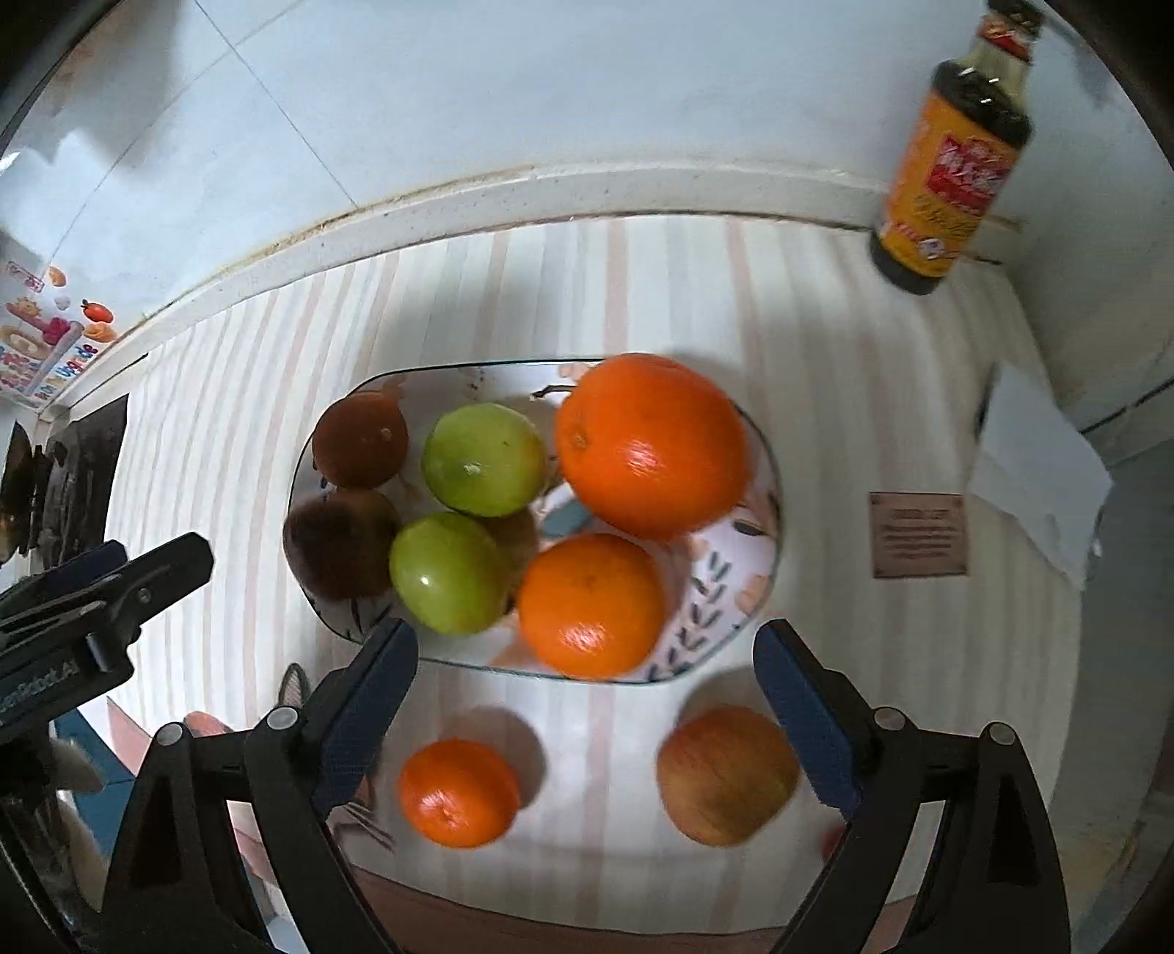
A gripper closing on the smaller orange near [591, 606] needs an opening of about 2.4 inches.
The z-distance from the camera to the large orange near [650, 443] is 6.4 inches.
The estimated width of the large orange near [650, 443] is 3.1 inches.
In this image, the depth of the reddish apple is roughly 5.9 inches.
